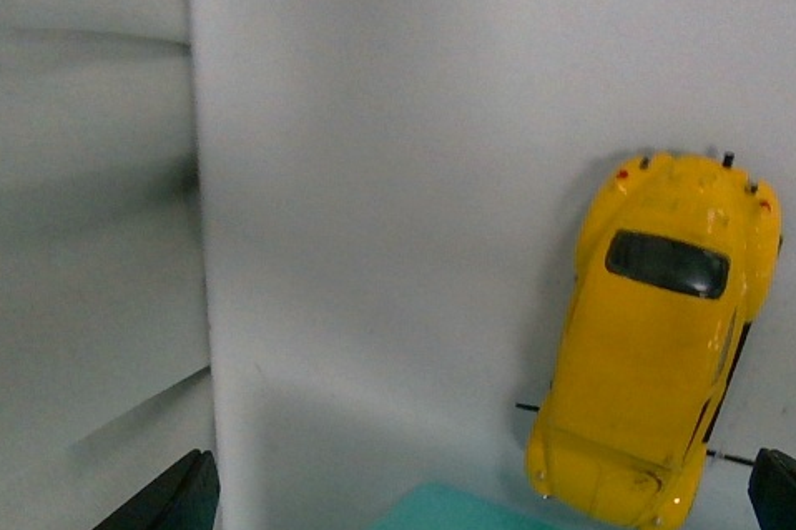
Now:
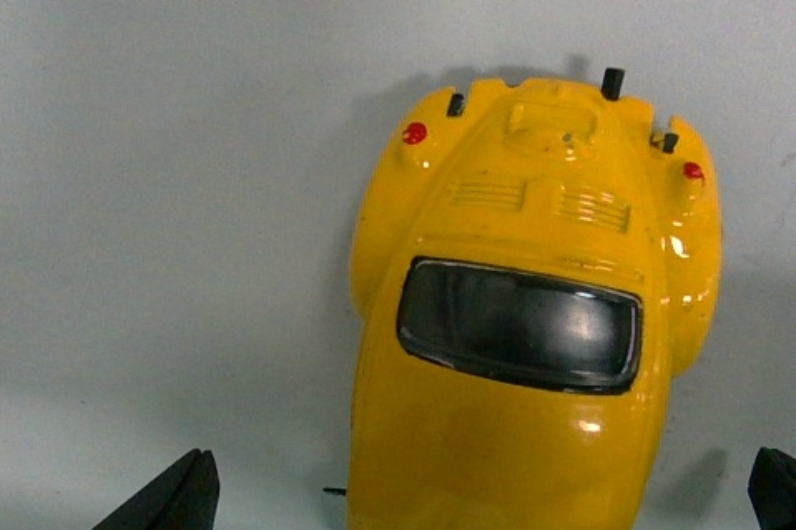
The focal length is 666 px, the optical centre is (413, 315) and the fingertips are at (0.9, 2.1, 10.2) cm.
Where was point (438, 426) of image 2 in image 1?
[620, 309]
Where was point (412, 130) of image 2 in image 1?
[621, 173]
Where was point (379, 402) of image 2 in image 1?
[592, 297]
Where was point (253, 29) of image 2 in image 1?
[538, 117]
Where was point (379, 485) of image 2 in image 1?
[583, 339]
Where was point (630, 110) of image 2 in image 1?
[736, 174]
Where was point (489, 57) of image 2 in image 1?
[664, 143]
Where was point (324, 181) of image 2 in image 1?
[563, 203]
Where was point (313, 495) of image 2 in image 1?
[508, 409]
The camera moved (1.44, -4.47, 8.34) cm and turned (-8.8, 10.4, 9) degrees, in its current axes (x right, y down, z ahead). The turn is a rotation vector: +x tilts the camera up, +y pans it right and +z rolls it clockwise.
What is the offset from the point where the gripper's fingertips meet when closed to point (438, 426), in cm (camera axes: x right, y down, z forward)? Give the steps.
Same point in image 1: (620, 309)
Lens distortion: small
With the camera's turn undone = (620, 309) rotated by (8.8, -10.4, -9) degrees = (484, 186)
Disparity in y = 186 - 426 = -240 px
Pixels from centre = 186 - 315 = -129 px
Depth = (focal length * move down - pixels from centre * move ahead) / disparity = (666 * (-4.47) - (-129) * 8.34) / (-240) = (-2977.02 - (-1075.86)) / (-240) = -1901.16 / (-240) = 7.9 cm
Right of the camera = (x - centre x) * depth / focal length = (438 - 413) * 7.9 / 666 = 0.3 cm
Down from the camera = (y - centre y) * depth / focal length = (426 - 315) * 7.9 / 666 = 1.3 cm
From the fingertips = (right, down, depth) - fingertips = (0.3, 1.3, 7.9) - (0.9, 2.1, 10.2) = (-0.6, -0.8, -2.3) cm
If I closed now, would that point be between the fingertips? no
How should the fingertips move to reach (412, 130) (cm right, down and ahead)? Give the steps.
Same point in image 1: (621, 173)
Lens distortion: small
With the camera's turn undone = (621, 173) rotated by (8.8, -10.4, -9) degrees = (468, 47)
Disparity in y = 47 - 130 = -83 px
Pixels from centre = 47 - 315 = -268 px
Depth = (focal length * move down - pixels from centre * move ahead) / disparity = (666 * (-4.47) - (-268) * 8.34) / (-83) = (-2977.02 - (-2235.12)) / (-83) = -741.9 / (-83) = 8.9 cm
Right of the camera = (x - centre x) * depth / focal length = (412 - 413) * 8.9 / 666 = 0.0 cm
Down from the camera = (y - centre y) * depth / focal length = (130 - 315) * 8.9 / 666 = -2.5 cm
From the fingertips = (right, down, depth) - fingertips = (0.0, -2.5, 8.9) - (0.9, 2.1, 10.2) = (-0.9, -4.6, -1.3) cm
If I closed now, would that point be between the fingertips? no
